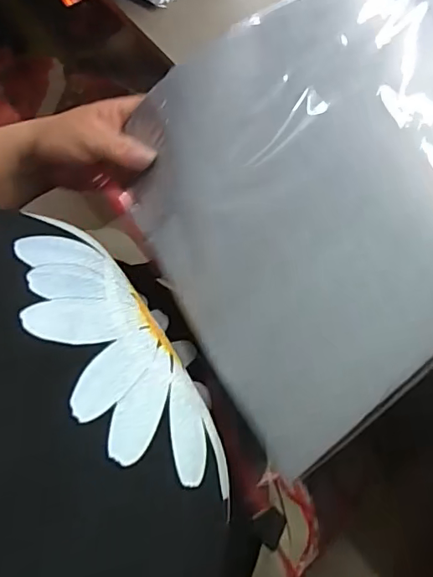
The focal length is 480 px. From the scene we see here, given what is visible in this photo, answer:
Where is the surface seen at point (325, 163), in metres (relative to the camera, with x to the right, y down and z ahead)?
(0.078, -0.089, 0.320)

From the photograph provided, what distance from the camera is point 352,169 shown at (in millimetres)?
322

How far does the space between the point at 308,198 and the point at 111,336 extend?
5.97 inches

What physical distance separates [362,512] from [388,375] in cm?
61.4

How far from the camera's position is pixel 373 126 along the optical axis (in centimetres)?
31.8

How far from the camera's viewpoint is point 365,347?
1.118 feet

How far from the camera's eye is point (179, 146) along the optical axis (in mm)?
338

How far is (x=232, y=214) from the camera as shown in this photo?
0.33 m

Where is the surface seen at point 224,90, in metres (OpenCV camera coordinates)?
(0.005, -0.145, 0.327)

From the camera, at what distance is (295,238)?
330mm

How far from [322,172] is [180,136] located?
10.7cm

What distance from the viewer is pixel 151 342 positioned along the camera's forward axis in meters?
0.29

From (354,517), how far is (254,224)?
2.318 feet

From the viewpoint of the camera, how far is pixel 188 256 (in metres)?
0.35

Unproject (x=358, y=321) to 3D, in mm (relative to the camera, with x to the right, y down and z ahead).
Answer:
(101, 19, 340)

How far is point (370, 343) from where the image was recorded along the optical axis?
341 millimetres
